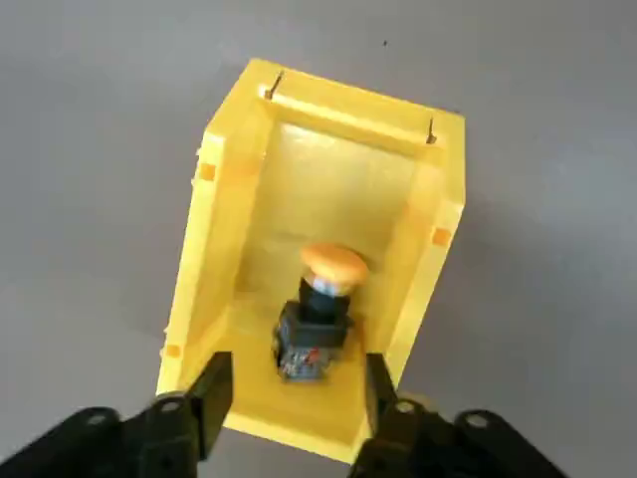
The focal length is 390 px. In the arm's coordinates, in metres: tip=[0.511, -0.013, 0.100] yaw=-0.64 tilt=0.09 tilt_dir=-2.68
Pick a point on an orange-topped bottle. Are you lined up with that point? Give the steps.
Orange-topped bottle: pixel (320, 304)
Going straight down, the gripper lands at: (313, 307)
Error right in the picture: about 0.005 m
Error up in the picture: about 0.002 m
Picture right, in the arm's axes = (cos(yaw), sin(yaw)) = (cos(-0.64), sin(-0.64)) = (0.802, -0.597)
Picture up, in the arm's axes = (-sin(yaw), cos(yaw)) = (0.597, 0.802)
Move = error right * picture right + error up * picture up = 0.005 * (0.802, -0.597) + 0.002 * (0.597, 0.802) = (0.005, -0.001) m
Goal = tip + move = (0.511, -0.013) + (0.005, -0.001) = (0.516, -0.014) m
Distance to move = sqrt(0.005^2 + (-0.001)^2) = 0.005 m
Lined up (within 0.02 m)? 0.005 < 0.02, so yes
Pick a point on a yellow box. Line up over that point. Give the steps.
Yellow box: pixel (235, 179)
Going straight down, the gripper lands at: (313, 307)
Error right in the picture: about -0.036 m
Error up in the picture: about 0.074 m
Picture right, in the arm's axes = (cos(yaw), sin(yaw)) = (cos(-0.64), sin(-0.64)) = (0.802, -0.597)
Picture up, in the arm's axes = (-sin(yaw), cos(yaw)) = (0.597, 0.802)
Move = error right * picture right + error up * picture up = -0.036 * (0.802, -0.597) + 0.074 * (0.597, 0.802) = (0.015, 0.081) m
Goal = tip + move = (0.511, -0.013) + (0.015, 0.081) = (0.526, 0.068) m
Distance to move = sqrt(0.015^2 + 0.081^2) = 0.082 m
Lined up before the move (within 0.02 m)? 0.082 >= 0.02, so no
